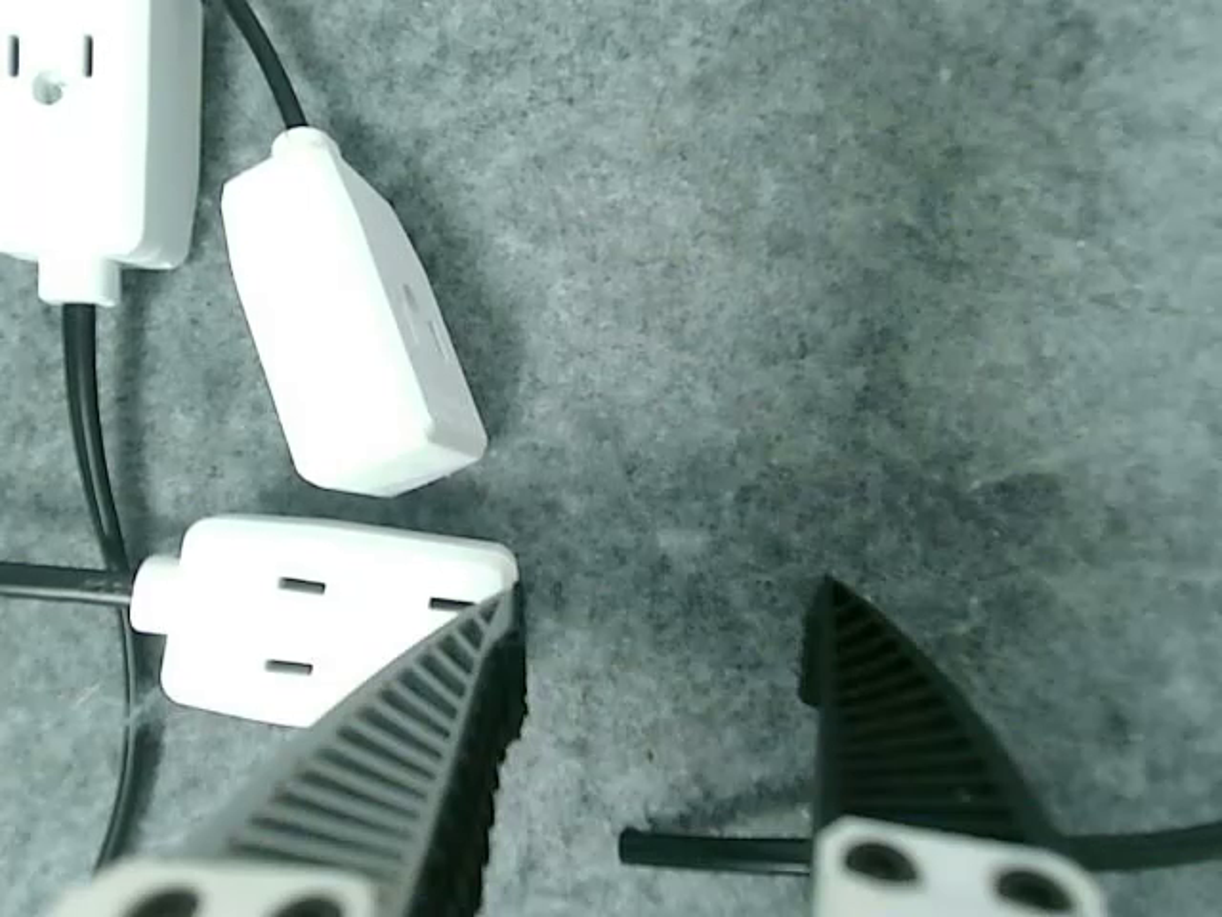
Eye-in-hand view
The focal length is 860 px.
For the plug at pixel 375,405, the width is 0.030 meters.
The plug at pixel 375,405 sits 0.119 meters from the camera.
In real life, the plug at pixel 375,405 is about 0.055 meters long.
